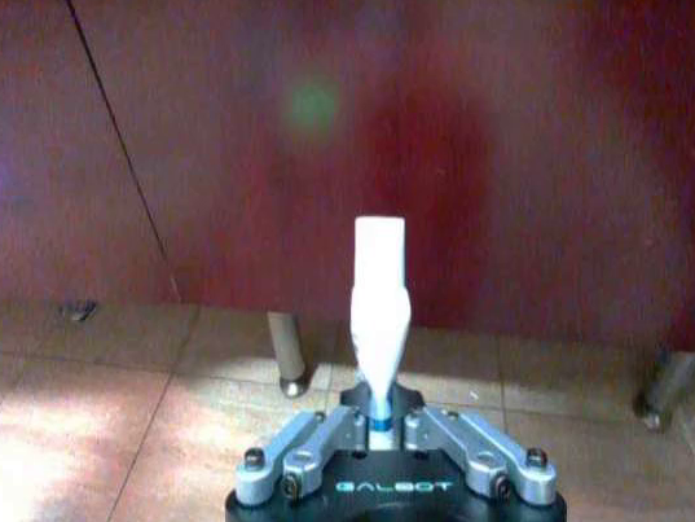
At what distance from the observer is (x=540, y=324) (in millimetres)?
525

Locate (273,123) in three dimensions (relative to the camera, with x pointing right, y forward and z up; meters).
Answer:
(-0.078, 0.449, 0.108)

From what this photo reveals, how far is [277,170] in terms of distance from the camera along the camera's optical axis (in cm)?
47.8

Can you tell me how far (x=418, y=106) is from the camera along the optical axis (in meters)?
0.414

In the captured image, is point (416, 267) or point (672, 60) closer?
point (672, 60)

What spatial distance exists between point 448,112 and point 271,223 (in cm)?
22.0

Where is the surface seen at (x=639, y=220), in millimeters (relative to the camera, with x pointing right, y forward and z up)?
(308, 434, 31)

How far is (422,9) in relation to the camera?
366 millimetres

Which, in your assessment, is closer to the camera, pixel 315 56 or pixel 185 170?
pixel 315 56

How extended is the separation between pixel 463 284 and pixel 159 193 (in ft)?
1.215

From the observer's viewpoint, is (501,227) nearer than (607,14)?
No

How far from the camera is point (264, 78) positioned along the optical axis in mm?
413

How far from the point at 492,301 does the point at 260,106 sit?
32.6 centimetres

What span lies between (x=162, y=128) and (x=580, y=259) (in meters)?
0.483

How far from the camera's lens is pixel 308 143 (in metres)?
0.455

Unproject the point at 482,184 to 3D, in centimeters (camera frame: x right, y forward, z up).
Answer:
(14.3, 44.7, 6.0)

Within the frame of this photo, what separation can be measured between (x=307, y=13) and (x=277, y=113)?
89 mm

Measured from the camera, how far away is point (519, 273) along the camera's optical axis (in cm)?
49.9

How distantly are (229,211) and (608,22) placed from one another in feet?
1.349

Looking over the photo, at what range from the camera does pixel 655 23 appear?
1.115 ft

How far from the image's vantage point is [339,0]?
1.205 feet
